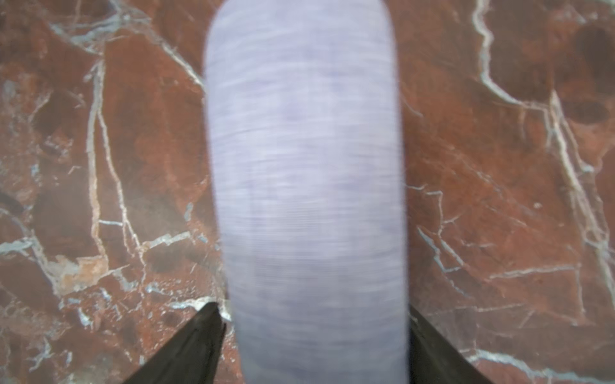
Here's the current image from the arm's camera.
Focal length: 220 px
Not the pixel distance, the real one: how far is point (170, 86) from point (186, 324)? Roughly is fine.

Approx. 0.09 m

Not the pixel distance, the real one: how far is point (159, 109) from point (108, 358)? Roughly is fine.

Approx. 0.13 m

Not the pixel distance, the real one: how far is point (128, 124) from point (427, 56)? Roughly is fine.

Approx. 0.14 m

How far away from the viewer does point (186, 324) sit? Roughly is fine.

Approx. 0.08 m

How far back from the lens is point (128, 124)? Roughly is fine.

Approx. 0.10 m

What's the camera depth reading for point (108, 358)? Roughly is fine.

Approx. 0.11 m

